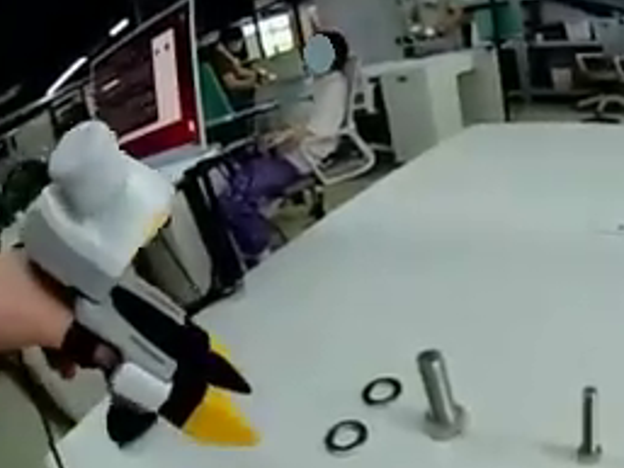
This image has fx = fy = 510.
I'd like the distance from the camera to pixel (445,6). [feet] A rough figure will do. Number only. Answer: 15
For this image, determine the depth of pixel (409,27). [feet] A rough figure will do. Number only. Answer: 16
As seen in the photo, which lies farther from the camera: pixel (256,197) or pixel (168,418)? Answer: pixel (256,197)
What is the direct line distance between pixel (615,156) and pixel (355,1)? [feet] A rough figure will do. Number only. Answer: 19
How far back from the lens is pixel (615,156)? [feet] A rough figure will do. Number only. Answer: 3
